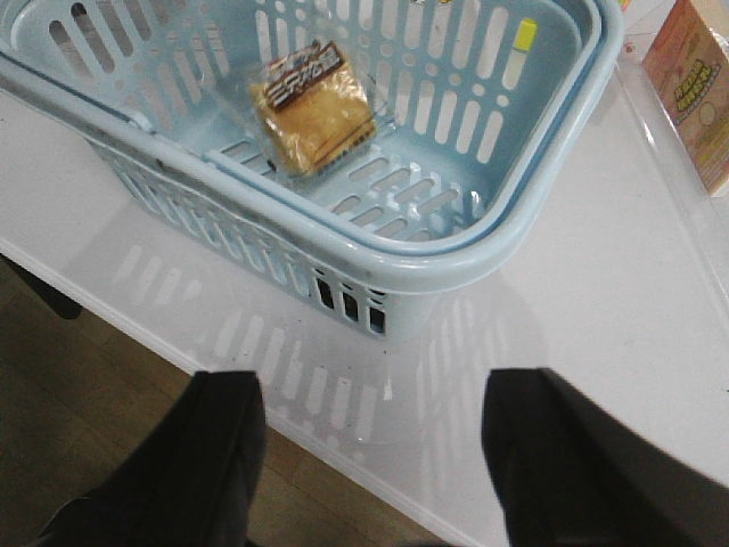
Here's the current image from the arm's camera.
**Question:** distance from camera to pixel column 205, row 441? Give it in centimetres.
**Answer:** Approximately 9.0 cm.

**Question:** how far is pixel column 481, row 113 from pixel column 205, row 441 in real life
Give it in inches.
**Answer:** It's about 14.5 in.

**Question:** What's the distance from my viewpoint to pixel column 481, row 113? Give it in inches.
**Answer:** Depth: 16.2 in.

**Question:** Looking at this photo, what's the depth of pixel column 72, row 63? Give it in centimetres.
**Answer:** Maybe 36.7 cm.

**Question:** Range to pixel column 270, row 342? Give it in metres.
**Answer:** It's 0.406 m away.

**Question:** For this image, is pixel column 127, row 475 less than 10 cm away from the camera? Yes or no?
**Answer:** yes

